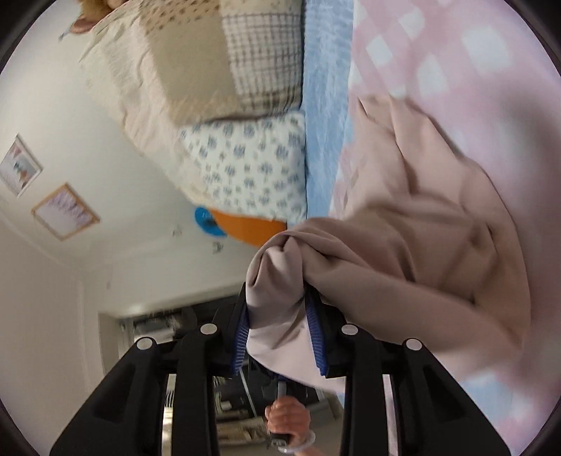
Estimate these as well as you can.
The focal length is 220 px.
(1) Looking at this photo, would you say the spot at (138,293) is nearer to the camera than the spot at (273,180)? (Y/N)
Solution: N
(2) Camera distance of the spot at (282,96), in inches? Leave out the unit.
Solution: 18.0
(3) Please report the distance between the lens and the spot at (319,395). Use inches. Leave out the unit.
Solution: 91.9
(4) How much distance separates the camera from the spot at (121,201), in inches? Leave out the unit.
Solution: 44.6
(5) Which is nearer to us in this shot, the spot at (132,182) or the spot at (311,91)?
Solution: spot at (311,91)
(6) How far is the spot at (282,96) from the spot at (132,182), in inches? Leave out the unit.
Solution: 42.0
